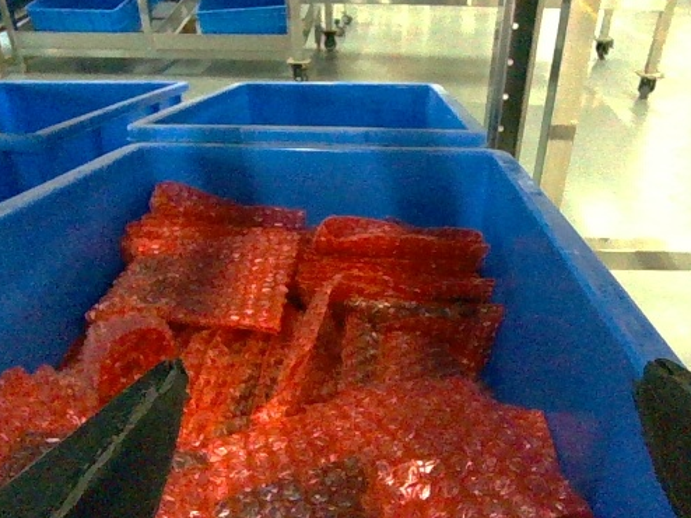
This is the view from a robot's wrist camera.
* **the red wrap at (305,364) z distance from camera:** 32.2 centimetres
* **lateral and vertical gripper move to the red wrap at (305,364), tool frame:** 4.0 centimetres to the left, 14.9 centimetres down
